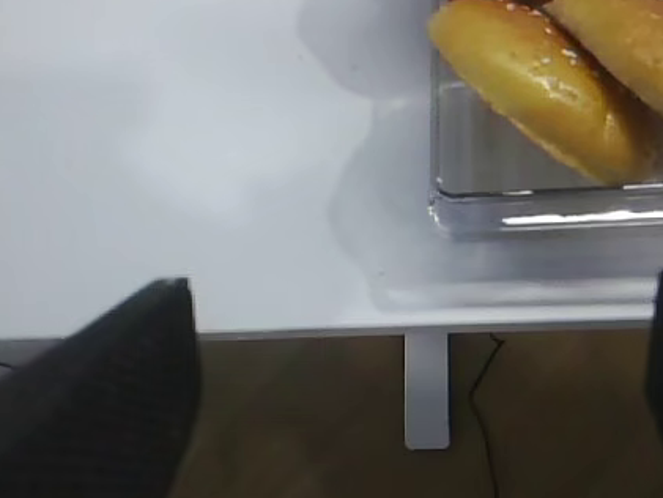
How far must the end effector travel sideways and vertically to aim directly at the bun seen at x=503, y=46? A rough figure will do. Tell me briefly.
The offset is 3 cm to the right and 2 cm up.

